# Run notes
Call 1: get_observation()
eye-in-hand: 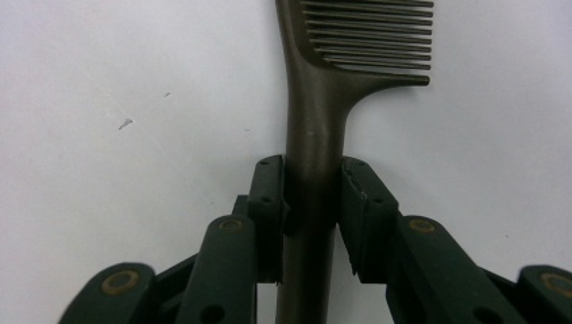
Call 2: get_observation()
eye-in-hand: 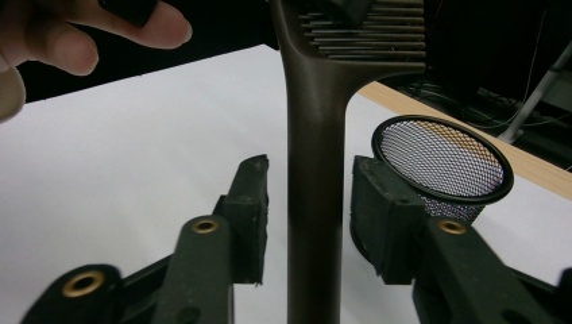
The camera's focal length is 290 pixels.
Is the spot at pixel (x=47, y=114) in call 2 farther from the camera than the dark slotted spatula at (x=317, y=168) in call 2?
Yes.
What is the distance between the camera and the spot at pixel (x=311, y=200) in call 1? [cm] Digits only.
8.4
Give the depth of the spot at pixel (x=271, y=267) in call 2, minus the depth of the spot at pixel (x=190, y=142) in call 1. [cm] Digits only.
12.6
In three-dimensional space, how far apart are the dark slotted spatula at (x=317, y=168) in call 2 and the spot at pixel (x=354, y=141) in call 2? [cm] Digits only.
28.7
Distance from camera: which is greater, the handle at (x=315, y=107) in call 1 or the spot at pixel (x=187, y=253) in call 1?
spot at pixel (x=187, y=253) in call 1
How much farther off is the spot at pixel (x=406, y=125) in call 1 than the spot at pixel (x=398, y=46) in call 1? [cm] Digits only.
2.3
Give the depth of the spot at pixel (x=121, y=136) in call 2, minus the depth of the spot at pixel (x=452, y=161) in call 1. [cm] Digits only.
23.4
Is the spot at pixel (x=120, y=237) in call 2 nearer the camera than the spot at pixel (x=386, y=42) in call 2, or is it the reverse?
spot at pixel (x=386, y=42) in call 2
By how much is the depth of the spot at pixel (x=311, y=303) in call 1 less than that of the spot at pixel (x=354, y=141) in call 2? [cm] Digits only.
27.5
